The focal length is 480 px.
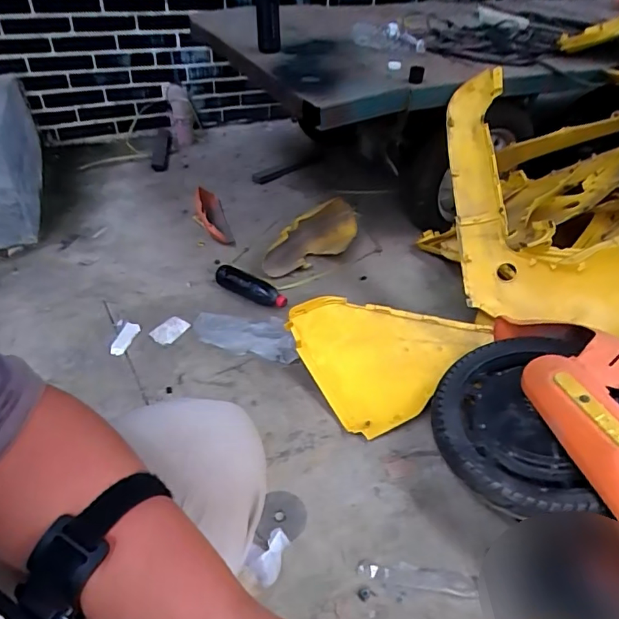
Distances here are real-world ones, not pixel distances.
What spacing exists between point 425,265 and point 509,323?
473 millimetres

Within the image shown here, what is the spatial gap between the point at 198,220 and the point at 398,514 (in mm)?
1068

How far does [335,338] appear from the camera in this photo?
1.120 metres

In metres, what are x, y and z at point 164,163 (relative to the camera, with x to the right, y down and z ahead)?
(-0.539, -0.544, 1.777)

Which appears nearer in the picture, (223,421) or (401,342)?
(223,421)

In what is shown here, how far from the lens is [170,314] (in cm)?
125.6

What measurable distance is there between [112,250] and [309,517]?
1014 millimetres

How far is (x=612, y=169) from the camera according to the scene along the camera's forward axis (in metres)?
1.425

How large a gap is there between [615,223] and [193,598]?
1.438m

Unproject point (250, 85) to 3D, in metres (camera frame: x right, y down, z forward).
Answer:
(-0.221, -0.838, 1.789)

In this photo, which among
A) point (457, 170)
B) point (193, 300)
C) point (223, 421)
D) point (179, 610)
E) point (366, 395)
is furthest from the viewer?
point (193, 300)

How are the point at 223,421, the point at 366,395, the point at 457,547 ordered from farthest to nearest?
the point at 366,395 > the point at 457,547 > the point at 223,421

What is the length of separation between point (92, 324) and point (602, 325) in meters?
1.186

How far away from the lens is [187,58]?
5.556 feet

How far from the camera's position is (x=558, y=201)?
1397 millimetres

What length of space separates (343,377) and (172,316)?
473 millimetres

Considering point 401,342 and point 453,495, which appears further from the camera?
point 401,342

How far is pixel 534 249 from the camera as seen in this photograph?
1.106m

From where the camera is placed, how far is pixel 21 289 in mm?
1332

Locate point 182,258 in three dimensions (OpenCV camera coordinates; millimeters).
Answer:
(-376, -152, 1416)

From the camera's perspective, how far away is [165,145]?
180.0 centimetres

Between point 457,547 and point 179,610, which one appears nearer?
point 179,610

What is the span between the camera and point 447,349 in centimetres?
107.7
